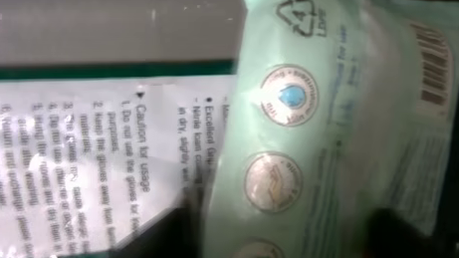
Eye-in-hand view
how much up/down does the arm need to go, in the end effector's frame, to face the green packet at (336,152) straight on
A) down by 2.9 cm B) up by 2.9 cm
-> B
